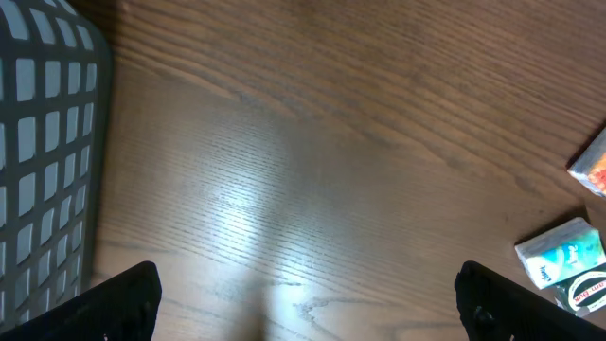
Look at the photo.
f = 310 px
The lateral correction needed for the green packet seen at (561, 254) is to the right.
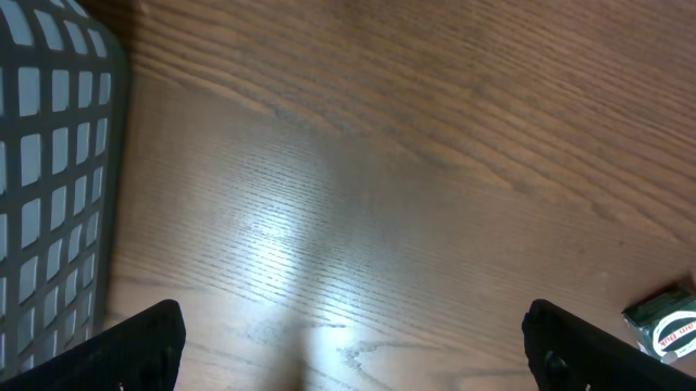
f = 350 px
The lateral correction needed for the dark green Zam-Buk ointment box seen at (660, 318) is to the right.
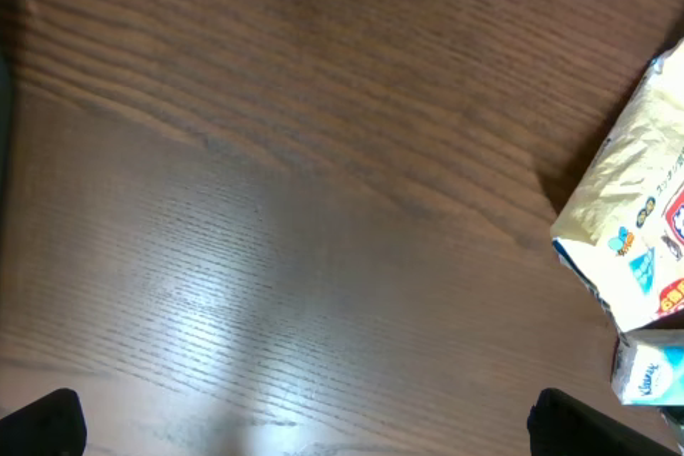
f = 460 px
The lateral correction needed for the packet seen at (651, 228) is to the right.
